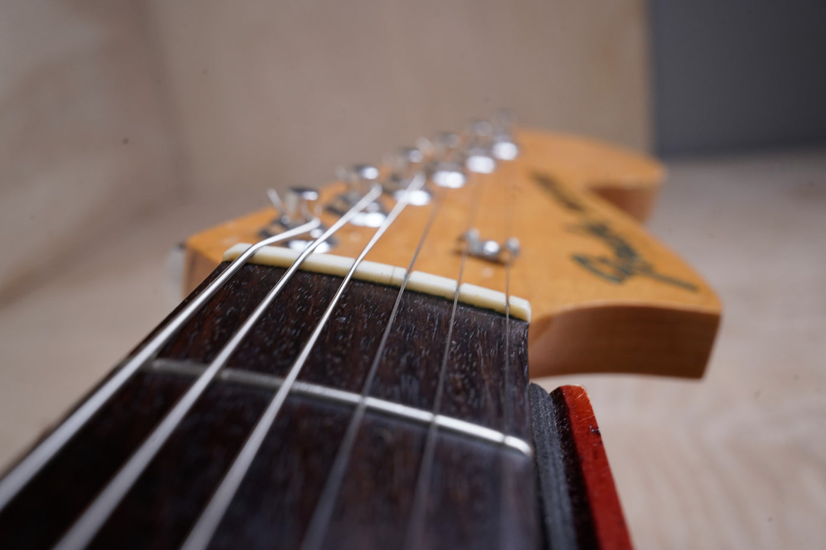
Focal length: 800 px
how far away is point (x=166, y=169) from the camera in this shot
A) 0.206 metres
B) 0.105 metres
B
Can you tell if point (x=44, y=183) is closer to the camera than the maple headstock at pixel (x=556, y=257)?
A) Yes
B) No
A
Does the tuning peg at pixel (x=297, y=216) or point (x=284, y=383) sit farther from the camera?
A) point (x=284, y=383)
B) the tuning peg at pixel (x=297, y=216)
B
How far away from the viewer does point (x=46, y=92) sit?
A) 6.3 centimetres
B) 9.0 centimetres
B
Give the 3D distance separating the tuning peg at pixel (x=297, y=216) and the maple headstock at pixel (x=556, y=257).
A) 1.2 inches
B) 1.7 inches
B
